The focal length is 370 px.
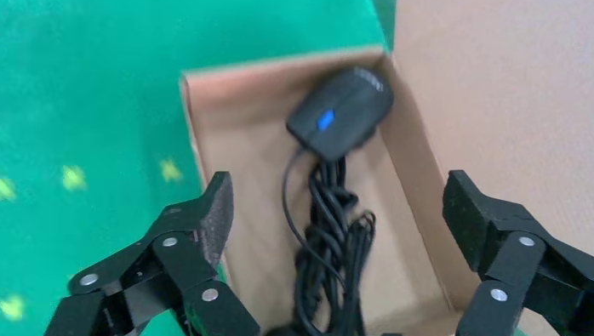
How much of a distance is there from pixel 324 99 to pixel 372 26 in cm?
14.7

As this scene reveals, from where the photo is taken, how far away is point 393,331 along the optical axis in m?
0.304

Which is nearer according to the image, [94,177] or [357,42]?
[94,177]

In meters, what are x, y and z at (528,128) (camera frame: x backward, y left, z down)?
(-0.256, -0.167, -0.029)

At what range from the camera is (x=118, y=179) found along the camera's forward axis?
293 mm

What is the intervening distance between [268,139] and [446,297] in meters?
0.213

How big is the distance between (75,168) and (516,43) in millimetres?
339

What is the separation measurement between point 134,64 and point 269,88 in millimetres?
118

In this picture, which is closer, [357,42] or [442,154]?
[442,154]

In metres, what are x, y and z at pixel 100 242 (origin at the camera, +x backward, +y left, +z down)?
(-0.275, 0.142, 0.054)

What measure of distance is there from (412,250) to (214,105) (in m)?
0.216

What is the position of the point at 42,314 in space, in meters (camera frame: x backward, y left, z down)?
(-0.253, 0.168, 0.097)

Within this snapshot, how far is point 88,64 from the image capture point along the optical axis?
1.035 feet

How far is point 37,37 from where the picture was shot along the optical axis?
1.020ft

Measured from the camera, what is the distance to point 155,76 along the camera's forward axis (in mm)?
327

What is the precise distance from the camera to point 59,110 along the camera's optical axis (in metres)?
0.298

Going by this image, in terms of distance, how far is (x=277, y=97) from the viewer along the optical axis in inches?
13.18

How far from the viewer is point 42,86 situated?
11.81 inches

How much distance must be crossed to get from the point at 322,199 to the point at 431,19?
16.8cm

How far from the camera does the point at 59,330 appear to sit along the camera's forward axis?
79 mm

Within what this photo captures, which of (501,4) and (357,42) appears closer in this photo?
(501,4)
